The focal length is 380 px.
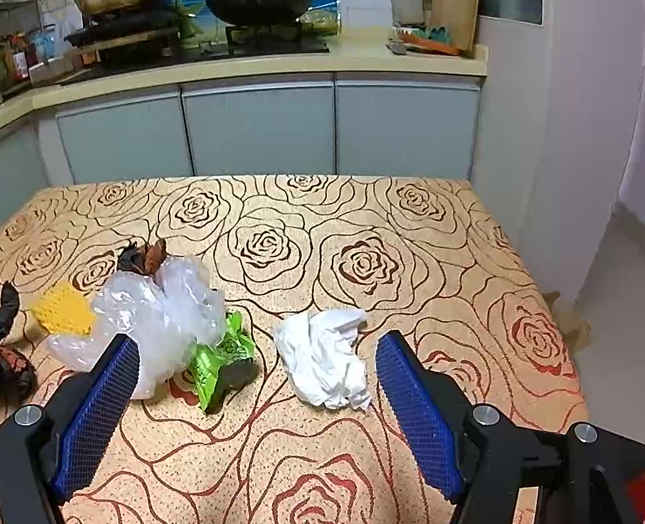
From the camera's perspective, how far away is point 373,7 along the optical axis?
3.767ft

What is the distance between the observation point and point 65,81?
2.730ft

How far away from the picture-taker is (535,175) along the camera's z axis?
693mm

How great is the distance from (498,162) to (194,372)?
84.3cm

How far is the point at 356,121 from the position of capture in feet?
2.849

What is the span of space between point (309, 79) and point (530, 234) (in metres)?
0.615

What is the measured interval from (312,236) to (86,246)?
24.8 centimetres

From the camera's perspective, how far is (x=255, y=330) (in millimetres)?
280

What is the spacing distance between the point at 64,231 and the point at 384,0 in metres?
1.291

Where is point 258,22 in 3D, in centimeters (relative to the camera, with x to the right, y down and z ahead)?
(-15.4, -66.0, 89.5)

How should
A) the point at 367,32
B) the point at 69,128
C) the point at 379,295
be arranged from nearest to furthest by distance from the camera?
the point at 379,295 → the point at 69,128 → the point at 367,32

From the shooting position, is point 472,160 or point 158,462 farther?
point 472,160

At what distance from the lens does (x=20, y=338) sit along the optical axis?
25.1cm

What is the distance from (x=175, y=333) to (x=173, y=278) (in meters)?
0.033

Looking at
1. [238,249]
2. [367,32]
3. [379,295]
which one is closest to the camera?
[379,295]

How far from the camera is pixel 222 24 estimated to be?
114.2 cm

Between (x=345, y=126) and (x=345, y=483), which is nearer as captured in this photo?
(x=345, y=483)

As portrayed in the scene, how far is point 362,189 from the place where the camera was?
0.461 m

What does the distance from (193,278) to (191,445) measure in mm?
103

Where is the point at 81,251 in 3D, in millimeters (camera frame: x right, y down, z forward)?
(-259, -9, 356)

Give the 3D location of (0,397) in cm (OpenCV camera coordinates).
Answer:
(-23.8, 11.0, 20.1)

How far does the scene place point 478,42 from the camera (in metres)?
0.793

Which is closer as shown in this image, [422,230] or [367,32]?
[422,230]
